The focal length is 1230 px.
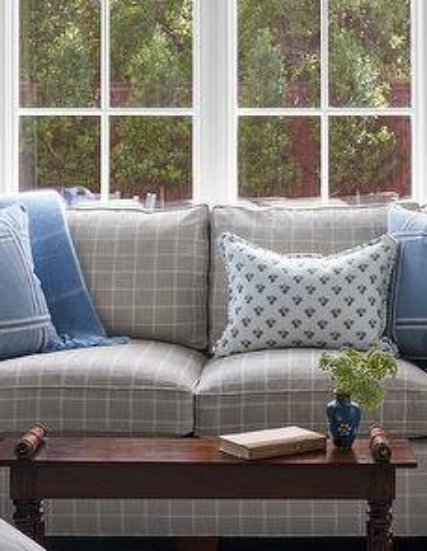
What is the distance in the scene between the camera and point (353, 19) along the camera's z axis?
4406 mm

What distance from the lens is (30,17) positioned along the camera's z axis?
14.5ft

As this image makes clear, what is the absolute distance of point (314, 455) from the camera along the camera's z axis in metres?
2.85

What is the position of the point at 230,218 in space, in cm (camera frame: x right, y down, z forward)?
(6, -19, 413)

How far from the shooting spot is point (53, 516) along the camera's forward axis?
138 inches

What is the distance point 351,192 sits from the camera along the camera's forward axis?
4470 mm

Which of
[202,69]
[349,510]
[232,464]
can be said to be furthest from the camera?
[202,69]

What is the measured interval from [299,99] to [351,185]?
365mm

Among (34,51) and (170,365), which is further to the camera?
(34,51)

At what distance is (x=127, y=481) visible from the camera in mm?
2797

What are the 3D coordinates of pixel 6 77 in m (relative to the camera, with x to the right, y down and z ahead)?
(-0.75, -0.71, 4.41)

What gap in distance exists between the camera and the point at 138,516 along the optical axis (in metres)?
3.50

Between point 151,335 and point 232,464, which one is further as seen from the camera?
point 151,335

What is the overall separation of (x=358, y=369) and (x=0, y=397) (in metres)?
1.10

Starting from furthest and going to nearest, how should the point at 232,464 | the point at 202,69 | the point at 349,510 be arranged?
the point at 202,69 → the point at 349,510 → the point at 232,464

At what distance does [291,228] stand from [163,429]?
36.9 inches

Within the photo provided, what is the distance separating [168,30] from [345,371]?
195 cm

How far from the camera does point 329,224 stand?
411 cm

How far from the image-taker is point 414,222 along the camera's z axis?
3935 millimetres

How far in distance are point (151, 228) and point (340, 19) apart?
106 centimetres

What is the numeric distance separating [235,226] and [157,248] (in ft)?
0.89

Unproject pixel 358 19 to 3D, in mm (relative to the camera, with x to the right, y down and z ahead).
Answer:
(530, -930, 4410)
